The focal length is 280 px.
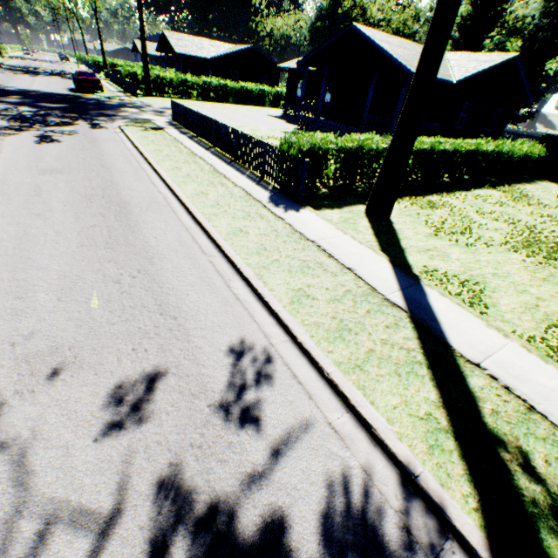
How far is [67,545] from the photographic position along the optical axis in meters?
2.17

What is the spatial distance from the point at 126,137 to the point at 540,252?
1721 cm

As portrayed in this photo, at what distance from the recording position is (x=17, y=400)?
9.84ft

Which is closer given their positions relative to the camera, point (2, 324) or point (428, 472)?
point (428, 472)

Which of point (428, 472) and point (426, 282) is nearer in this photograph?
point (428, 472)

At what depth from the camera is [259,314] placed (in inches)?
181

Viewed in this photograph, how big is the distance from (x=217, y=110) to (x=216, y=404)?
31.5 m

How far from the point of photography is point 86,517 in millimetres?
2316

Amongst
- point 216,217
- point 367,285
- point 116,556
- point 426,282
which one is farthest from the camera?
point 216,217

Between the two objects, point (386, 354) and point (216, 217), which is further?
point (216, 217)

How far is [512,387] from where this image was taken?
387cm

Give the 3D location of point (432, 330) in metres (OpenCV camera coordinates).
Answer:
(2.55, 0.85, 4.64)

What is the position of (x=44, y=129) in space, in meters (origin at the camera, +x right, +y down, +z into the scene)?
(-10.79, -6.87, 12.81)

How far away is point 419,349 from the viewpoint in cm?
424

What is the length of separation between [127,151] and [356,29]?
54.0 ft

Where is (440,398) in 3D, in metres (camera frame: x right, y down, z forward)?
(2.07, 1.53, 3.56)

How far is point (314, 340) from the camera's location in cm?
411

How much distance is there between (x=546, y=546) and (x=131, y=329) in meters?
5.01

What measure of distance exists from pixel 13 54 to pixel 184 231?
4542 inches

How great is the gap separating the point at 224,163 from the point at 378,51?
45.2ft

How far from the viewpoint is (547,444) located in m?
3.24

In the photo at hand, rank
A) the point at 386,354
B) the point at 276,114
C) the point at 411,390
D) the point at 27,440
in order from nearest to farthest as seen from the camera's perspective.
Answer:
the point at 27,440 < the point at 411,390 < the point at 386,354 < the point at 276,114

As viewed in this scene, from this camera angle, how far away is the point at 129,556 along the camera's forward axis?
2.17 m
